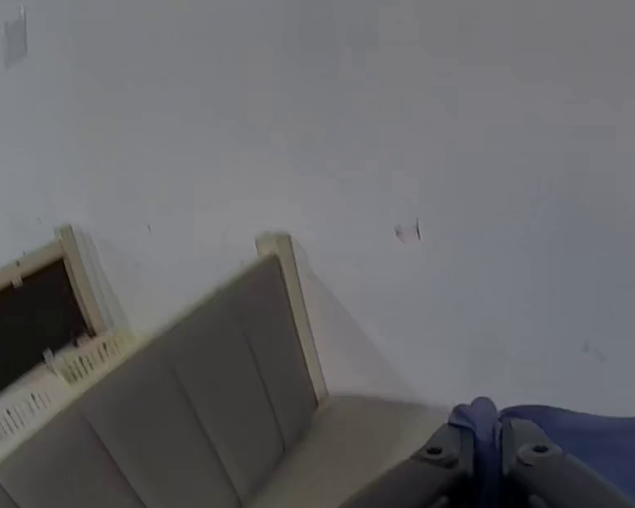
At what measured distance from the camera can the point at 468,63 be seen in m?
0.643

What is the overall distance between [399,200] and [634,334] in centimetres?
47.5

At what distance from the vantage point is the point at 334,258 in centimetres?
92.1

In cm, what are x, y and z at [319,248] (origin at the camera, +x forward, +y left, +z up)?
(93.1, -0.3, 1.1)

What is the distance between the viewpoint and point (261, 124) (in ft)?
2.938

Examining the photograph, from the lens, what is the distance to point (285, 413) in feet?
3.034

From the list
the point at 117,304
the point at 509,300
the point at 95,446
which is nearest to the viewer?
the point at 95,446

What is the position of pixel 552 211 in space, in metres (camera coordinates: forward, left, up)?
(0.660, -0.361, 0.067)

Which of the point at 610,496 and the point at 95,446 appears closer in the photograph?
the point at 610,496

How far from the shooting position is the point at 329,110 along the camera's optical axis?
2.639 feet

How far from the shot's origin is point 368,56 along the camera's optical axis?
727 millimetres

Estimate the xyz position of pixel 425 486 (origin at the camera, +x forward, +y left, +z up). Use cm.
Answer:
(8.1, -1.8, -4.4)

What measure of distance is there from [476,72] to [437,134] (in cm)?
12.0

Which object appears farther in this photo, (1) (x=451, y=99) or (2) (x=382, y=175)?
(2) (x=382, y=175)

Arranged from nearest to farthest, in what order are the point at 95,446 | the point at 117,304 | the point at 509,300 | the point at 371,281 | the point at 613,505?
1. the point at 613,505
2. the point at 95,446
3. the point at 509,300
4. the point at 371,281
5. the point at 117,304

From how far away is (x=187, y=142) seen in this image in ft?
3.354

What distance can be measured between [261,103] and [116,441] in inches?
24.59

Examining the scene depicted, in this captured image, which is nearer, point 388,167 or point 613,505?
point 613,505

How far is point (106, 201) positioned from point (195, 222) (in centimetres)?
37.6

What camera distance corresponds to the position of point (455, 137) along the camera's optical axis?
2.298 feet

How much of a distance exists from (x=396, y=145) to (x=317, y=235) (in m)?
0.252

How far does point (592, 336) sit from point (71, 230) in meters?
1.473

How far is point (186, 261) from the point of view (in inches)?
46.28
